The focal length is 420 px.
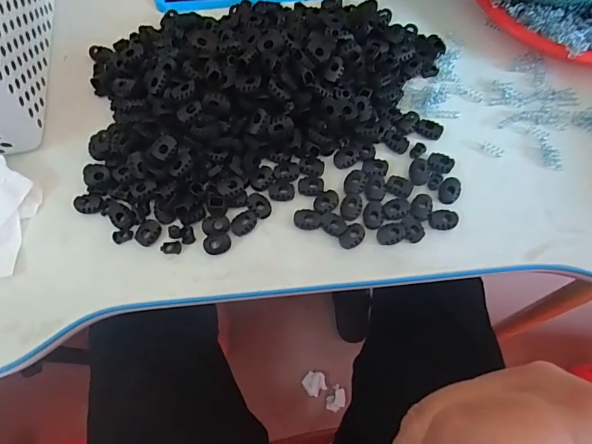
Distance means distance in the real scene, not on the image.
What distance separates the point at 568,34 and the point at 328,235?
0.293 meters

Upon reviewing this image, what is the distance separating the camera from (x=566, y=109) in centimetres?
38.5

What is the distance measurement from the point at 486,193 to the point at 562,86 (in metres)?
0.143

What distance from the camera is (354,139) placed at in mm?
365

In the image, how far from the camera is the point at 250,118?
1.115 feet

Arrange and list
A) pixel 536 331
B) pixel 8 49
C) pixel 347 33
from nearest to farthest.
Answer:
pixel 8 49
pixel 347 33
pixel 536 331

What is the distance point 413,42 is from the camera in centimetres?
39.9

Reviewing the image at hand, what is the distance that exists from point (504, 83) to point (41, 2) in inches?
17.52

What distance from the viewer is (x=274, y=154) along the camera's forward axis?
0.361 m

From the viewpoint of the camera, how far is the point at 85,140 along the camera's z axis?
1.223 feet

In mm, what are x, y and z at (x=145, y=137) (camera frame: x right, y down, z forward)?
(-123, -69, 343)

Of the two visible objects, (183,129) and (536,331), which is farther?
(536,331)

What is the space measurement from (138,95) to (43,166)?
104mm

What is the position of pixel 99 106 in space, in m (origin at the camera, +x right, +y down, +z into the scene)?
(-0.180, -0.106, 0.386)

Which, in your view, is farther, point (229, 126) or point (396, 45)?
point (396, 45)

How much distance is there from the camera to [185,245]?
33.6 cm

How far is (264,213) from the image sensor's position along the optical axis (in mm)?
343

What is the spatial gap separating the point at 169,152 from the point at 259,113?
3.11 inches

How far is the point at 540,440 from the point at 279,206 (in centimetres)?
26.1

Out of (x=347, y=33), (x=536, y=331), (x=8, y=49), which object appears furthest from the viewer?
(x=536, y=331)

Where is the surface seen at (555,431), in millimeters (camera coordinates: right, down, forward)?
(71, 57, 112)

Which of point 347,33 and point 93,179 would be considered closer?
point 93,179

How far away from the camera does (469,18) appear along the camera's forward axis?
1.394ft
